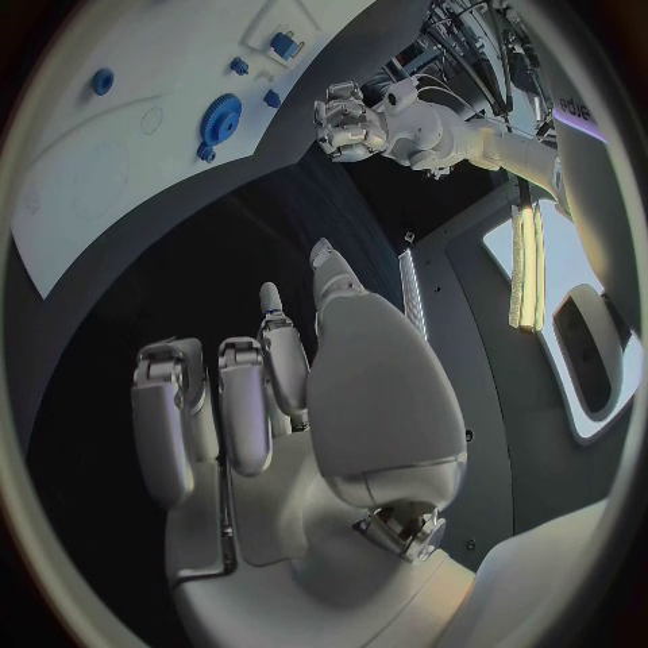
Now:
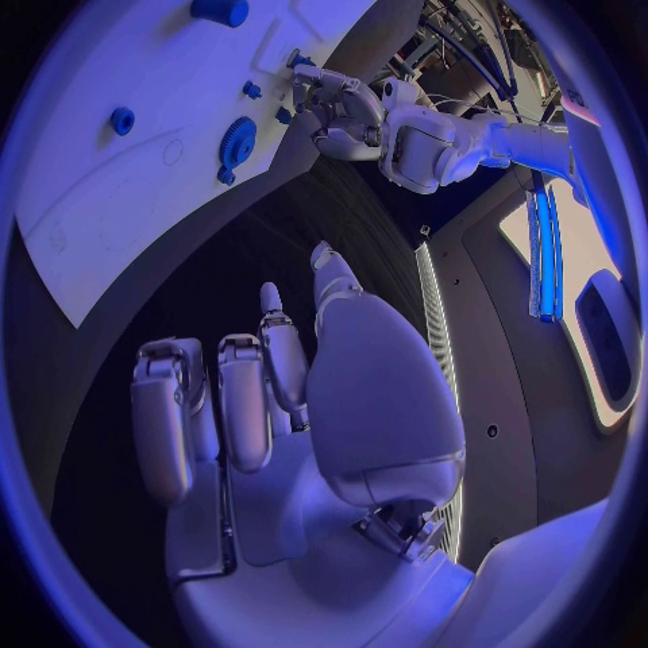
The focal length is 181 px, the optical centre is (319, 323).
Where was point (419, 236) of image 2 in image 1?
[403, 243]
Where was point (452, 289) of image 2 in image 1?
[433, 297]
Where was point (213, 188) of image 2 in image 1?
[192, 164]
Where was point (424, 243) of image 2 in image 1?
[408, 250]
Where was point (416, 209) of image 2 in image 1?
[402, 214]
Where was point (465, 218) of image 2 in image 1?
[450, 229]
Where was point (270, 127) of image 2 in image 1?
[257, 109]
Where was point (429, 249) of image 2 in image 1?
[413, 255]
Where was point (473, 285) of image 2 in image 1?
[454, 294]
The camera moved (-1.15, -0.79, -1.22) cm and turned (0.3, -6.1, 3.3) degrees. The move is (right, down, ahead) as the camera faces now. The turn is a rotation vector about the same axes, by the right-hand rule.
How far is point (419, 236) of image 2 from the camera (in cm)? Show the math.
Match in image 1: (403, 243)
Lens distortion: too large to triangulate
Depth by eye ≈ 221.4 cm
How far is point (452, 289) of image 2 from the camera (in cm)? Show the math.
Match in image 1: (433, 297)
Lens distortion: too large to triangulate
Depth by eye ≈ 157.0 cm
